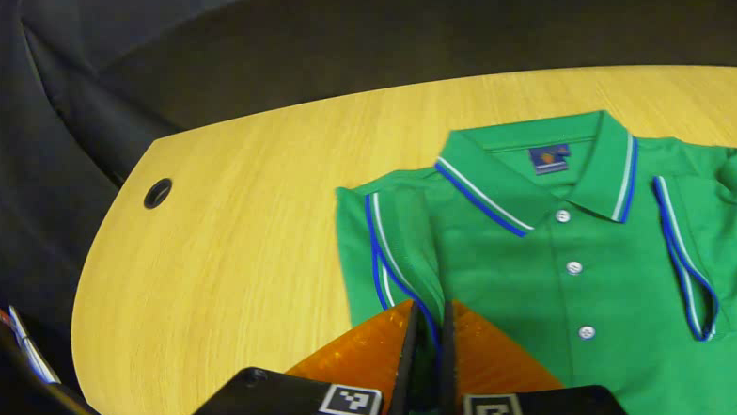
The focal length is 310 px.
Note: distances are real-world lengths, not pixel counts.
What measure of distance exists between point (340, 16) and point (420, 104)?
0.13m

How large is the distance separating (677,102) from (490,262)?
0.26 m

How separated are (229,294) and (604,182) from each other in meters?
0.32

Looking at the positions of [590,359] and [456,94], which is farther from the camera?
[456,94]

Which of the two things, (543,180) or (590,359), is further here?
(543,180)

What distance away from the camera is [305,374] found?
0.09m

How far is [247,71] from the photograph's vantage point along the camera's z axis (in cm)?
29.3

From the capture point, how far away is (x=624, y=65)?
0.20 meters

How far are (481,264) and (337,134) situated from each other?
20.3cm

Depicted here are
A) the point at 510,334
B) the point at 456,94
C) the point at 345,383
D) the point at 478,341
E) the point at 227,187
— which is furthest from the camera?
the point at 227,187

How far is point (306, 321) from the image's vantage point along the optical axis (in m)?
0.21

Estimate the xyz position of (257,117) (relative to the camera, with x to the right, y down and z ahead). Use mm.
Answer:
(-161, -133, 384)

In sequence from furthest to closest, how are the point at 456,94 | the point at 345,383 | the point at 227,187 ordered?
the point at 227,187 > the point at 456,94 > the point at 345,383

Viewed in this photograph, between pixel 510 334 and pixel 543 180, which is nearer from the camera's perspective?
pixel 510 334

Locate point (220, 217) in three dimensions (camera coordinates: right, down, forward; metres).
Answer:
(-0.161, 0.017, 0.299)

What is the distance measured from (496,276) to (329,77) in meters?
0.27

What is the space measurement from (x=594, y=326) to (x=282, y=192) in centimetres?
27.7

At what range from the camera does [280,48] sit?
0.857 ft

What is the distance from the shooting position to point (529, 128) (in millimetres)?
207

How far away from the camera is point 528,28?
0.20 metres

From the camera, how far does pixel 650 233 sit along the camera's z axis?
0.429ft

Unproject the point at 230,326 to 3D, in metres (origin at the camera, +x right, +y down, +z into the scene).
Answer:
(-0.126, 0.119, 0.227)

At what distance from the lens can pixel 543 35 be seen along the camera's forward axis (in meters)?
0.20
